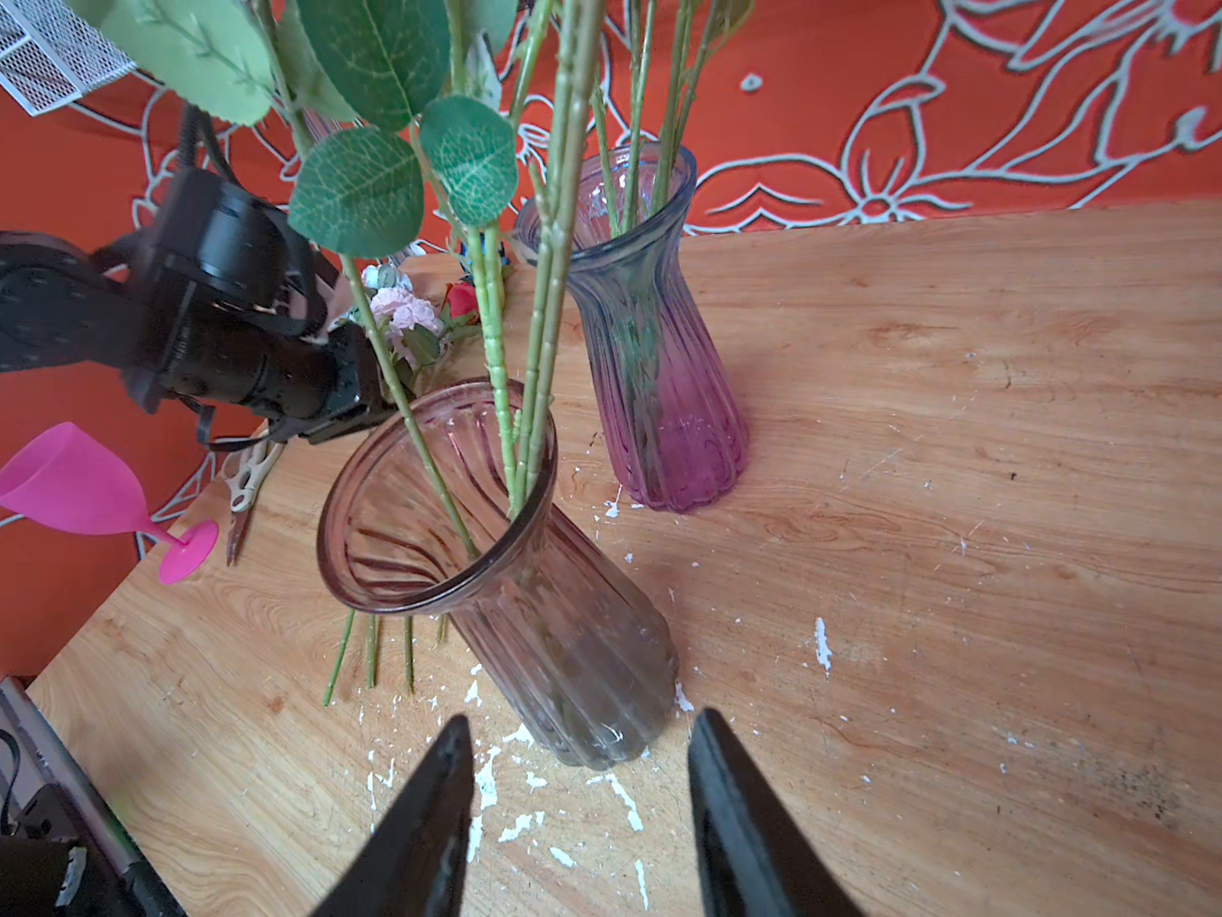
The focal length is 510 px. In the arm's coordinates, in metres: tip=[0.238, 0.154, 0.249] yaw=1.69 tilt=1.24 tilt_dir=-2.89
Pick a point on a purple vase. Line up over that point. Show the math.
Purple vase: pixel (665, 399)
Going straight down, the gripper lands at: (755, 883)
Error right in the picture: about 0.003 m
Error up in the picture: about 0.221 m
Picture right, in the arm's axes = (cos(yaw), sin(yaw)) = (cos(1.69), sin(1.69)) = (-0.119, 0.993)
Picture up, in the arm's axes = (-sin(yaw), cos(yaw)) = (-0.993, -0.119)
Move = error right * picture right + error up * picture up = 0.003 * (-0.119, 0.993) + 0.221 * (-0.993, -0.119) = (-0.220, -0.023) m
Goal = tip + move = (0.238, 0.154) + (-0.220, -0.023) = (0.018, 0.131) m
Distance to move = sqrt((-0.220)^2 + (-0.023)^2) = 0.221 m
Lined up before moving (within 0.02 m)? 0.221 >= 0.02, so no
